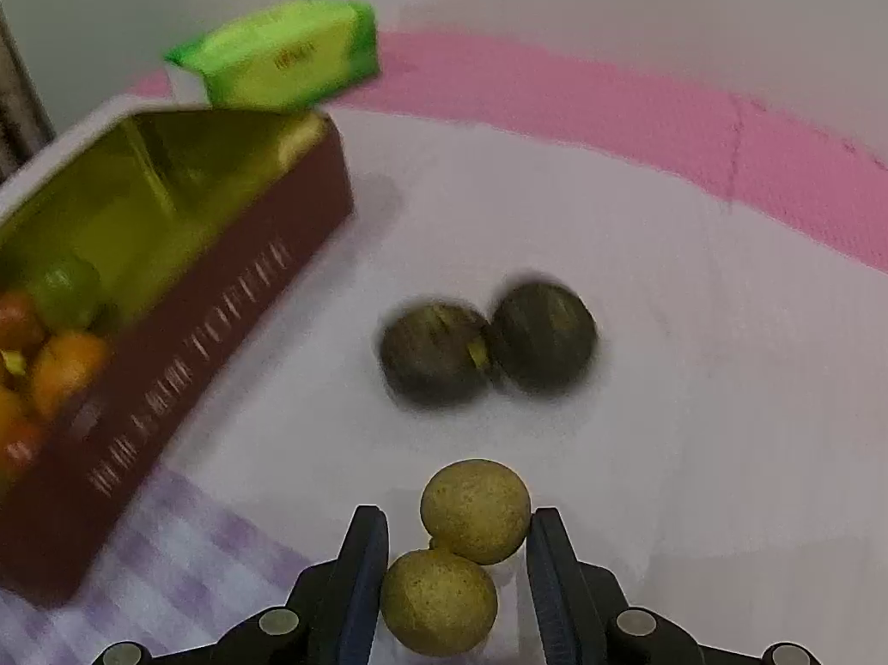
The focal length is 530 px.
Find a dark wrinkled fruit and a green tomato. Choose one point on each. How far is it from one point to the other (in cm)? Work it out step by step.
Dark wrinkled fruit: pixel (544, 335), depth ≈ 16.7 cm
Green tomato: pixel (67, 293), depth ≈ 19.7 cm
Gap across the image ≈ 21.1 cm
Depth gap = 19.7 - 16.7 = 3.0 cm
Total distance = sqrt(gap across the image^2 + depth gap^2) = sqrt(21.1^2 + 3.0^2) = 21.3 cm
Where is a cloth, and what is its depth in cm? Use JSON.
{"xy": [845, 428], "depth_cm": 16.5}
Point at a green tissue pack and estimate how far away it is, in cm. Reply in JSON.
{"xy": [287, 57], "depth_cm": 28.5}
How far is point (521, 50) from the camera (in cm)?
36.2
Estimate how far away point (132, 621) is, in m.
0.140
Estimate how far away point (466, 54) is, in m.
0.363
